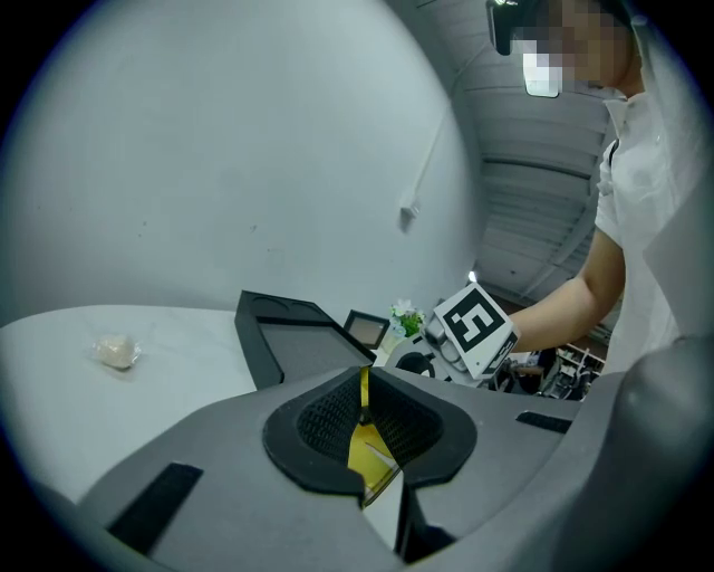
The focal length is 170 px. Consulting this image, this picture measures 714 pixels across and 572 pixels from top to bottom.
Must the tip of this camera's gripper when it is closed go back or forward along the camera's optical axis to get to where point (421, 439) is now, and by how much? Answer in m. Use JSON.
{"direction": "back", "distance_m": 0.052}

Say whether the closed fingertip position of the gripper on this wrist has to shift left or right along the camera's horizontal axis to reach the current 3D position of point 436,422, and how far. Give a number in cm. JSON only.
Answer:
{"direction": "right", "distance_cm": 2.2}

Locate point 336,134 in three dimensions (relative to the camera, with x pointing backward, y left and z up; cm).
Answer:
(-39.5, 7.2, 44.3)

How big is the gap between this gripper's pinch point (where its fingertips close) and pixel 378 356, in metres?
0.43

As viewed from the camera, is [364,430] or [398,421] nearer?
[398,421]

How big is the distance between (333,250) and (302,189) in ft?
0.69

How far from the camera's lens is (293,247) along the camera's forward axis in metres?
0.45

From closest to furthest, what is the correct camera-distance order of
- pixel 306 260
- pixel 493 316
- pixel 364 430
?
1. pixel 493 316
2. pixel 364 430
3. pixel 306 260

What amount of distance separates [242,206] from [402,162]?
618 millimetres

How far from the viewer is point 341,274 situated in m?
0.60

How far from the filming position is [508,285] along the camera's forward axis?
3.83 meters

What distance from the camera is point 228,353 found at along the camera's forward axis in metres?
0.24

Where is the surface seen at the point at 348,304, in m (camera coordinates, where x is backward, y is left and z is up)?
(-0.679, 0.050, -0.074)

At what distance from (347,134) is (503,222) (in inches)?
113.02

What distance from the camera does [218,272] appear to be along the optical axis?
33.1 cm

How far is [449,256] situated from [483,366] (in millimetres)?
1354

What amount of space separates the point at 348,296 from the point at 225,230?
1.525ft

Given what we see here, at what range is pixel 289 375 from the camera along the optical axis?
195 mm

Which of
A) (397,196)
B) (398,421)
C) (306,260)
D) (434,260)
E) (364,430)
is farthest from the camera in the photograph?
(434,260)

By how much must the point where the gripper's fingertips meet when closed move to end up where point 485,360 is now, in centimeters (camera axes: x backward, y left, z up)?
(-2.2, -11.0, -1.7)

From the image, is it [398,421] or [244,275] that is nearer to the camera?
[398,421]

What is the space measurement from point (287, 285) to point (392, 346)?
390mm

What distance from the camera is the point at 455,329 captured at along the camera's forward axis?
17.0cm

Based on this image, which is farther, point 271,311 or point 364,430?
point 271,311

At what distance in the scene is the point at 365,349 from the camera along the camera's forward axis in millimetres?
343

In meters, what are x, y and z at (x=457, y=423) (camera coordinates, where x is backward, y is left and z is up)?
(-0.046, -0.035, -0.050)

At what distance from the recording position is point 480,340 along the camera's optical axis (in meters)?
0.14
